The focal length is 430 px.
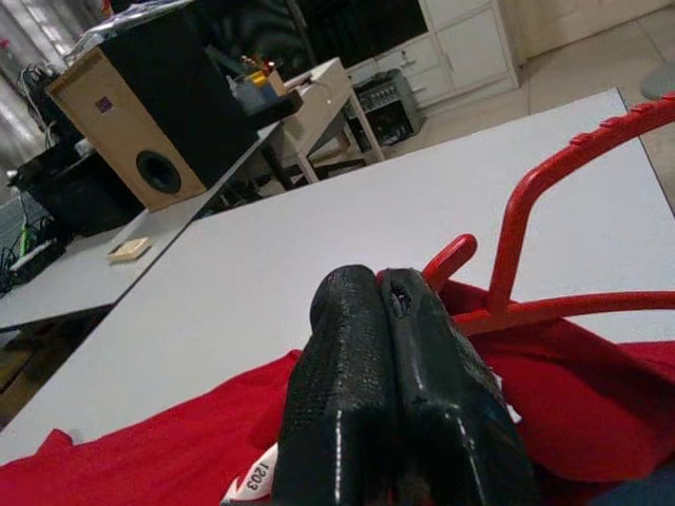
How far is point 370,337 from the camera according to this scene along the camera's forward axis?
0.218 ft

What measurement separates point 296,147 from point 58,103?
53.5 cm

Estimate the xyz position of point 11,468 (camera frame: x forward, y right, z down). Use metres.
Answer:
(0.391, -0.306, 0.196)

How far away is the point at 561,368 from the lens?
116 millimetres

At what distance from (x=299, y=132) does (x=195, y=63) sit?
0.320 m

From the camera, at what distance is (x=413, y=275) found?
86 millimetres

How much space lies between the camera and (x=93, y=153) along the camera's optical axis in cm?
93.7

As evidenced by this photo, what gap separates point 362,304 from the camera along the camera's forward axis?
75mm

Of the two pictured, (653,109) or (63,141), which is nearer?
(653,109)

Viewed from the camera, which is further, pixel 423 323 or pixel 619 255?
pixel 619 255

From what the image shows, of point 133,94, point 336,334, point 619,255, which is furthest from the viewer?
point 133,94

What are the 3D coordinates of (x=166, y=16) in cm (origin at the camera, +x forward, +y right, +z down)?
(86.4, -36.2, -49.2)

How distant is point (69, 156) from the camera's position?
1029 mm

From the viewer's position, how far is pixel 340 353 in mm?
63

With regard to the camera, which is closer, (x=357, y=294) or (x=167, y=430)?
(x=357, y=294)

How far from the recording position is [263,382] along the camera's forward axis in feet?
1.133

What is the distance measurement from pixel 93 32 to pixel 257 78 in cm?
41.1

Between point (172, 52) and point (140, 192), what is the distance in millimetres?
306

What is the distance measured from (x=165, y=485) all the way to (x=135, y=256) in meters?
0.584

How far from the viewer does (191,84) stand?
89.6cm

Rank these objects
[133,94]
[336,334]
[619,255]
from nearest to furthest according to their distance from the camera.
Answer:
[336,334] → [619,255] → [133,94]

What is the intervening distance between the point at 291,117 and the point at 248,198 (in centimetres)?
24.8

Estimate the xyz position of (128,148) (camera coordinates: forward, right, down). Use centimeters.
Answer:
(87.6, -44.5, -22.3)
